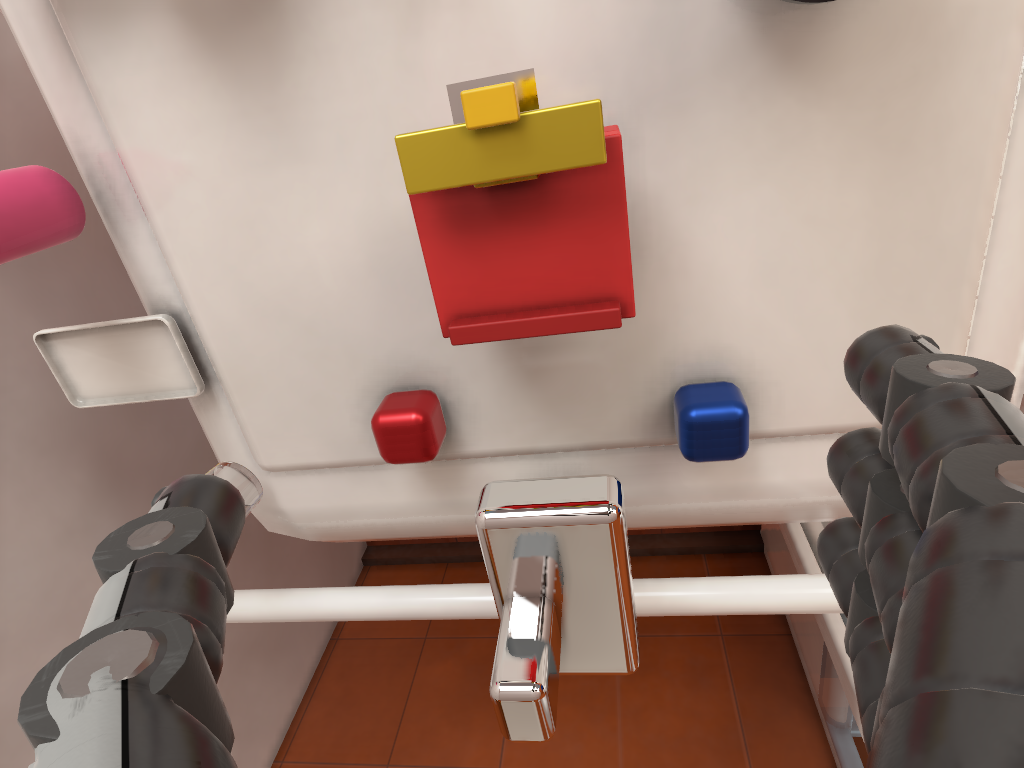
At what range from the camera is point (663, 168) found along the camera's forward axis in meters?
0.46

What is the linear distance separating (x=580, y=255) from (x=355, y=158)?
218mm

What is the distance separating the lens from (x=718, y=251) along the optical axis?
18.99 inches

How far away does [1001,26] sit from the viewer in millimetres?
391

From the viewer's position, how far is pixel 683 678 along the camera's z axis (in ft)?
4.59

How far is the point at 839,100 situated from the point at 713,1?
11.4cm

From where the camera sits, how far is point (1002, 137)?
0.42m

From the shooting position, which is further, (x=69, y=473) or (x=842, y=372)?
(x=69, y=473)

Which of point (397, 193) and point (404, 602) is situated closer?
point (397, 193)

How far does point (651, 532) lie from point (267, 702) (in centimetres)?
111.2

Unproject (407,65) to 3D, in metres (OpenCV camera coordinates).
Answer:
(-0.079, -0.239, 0.446)

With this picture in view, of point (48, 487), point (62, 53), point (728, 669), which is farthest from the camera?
point (728, 669)

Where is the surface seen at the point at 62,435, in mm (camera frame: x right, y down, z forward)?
(-719, 82, 949)

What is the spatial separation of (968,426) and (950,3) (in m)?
0.46

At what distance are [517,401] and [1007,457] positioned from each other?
506 millimetres

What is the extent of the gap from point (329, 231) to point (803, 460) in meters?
0.49

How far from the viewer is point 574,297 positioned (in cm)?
40.9

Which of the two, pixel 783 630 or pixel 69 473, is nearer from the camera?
pixel 69 473

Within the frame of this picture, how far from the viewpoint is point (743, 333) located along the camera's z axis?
1.682 ft

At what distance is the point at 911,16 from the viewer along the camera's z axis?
394mm

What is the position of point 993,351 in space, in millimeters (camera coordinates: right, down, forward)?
(417, -28, 514)

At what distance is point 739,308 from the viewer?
0.50 metres

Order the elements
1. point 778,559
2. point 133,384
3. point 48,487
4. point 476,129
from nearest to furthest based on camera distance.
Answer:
1. point 476,129
2. point 133,384
3. point 48,487
4. point 778,559
